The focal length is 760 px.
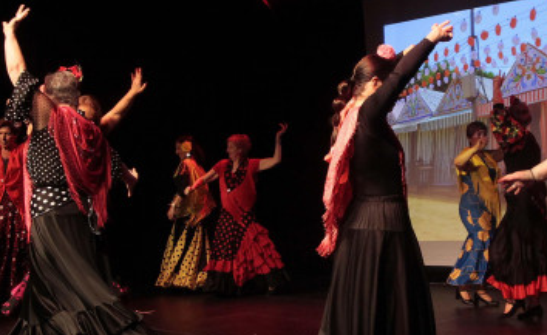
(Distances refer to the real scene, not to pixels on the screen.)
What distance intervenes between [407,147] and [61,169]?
17.7ft

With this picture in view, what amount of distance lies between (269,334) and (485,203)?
2.31m

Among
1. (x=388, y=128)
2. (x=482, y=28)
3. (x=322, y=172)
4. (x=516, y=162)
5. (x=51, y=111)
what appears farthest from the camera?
(x=322, y=172)

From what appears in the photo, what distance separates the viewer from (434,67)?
851 cm

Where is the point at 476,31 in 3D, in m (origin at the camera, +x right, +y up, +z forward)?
(2.21, 1.49, 8.07)

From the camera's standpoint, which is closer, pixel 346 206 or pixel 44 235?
pixel 346 206

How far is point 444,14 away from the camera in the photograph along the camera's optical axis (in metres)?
8.37

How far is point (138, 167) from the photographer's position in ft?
31.6

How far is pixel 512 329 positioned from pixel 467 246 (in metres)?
1.41

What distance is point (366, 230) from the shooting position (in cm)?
301

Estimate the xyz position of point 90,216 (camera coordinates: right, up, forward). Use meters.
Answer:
(-0.93, -0.25, 4.14)

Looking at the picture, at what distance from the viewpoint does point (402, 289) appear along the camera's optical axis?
115 inches

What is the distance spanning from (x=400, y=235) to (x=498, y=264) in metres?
3.10

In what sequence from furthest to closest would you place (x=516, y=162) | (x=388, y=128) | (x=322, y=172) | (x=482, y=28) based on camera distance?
(x=322, y=172) > (x=482, y=28) > (x=516, y=162) > (x=388, y=128)

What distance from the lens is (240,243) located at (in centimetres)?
831

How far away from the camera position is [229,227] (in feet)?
27.5

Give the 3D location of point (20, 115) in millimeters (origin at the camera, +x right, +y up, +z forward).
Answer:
(-1240, 265, 4009)

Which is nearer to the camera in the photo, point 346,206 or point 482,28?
point 346,206

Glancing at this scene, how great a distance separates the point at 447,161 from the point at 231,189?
2.39m

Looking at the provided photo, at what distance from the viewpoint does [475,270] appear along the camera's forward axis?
6490 millimetres

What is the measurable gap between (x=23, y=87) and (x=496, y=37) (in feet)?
17.8

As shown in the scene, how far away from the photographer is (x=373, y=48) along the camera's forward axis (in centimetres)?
912
